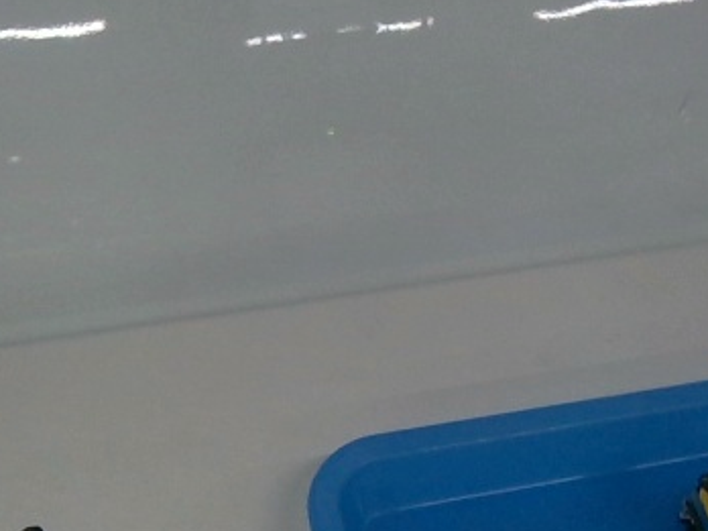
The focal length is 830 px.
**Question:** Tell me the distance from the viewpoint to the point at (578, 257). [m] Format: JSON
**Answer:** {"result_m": 0.522}

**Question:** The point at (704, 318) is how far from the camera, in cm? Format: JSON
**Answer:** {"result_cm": 47.2}

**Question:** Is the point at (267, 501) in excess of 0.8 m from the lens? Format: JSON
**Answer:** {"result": false}

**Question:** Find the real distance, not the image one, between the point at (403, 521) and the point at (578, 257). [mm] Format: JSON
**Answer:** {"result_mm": 233}

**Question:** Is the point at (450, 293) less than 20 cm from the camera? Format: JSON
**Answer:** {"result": false}

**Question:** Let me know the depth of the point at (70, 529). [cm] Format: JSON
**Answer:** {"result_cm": 36.0}

